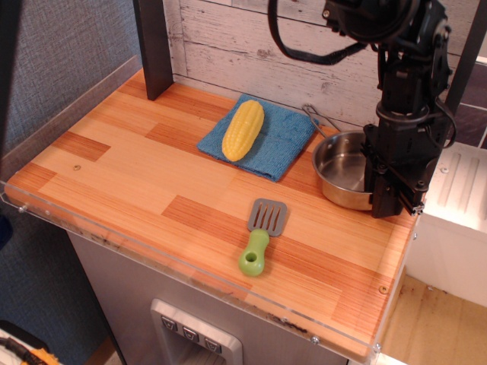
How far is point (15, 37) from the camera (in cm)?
12.9
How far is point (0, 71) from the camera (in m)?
0.130
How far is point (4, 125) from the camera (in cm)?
13.9
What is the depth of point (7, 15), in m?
0.124
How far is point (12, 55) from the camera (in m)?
0.130
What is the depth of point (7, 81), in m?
0.133
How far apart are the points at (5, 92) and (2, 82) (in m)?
0.003
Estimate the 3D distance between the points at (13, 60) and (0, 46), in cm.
0.5
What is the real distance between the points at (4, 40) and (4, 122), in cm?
2.5
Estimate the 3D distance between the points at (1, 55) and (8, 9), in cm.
1.3
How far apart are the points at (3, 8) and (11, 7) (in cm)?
0.2
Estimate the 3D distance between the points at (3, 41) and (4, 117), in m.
0.023
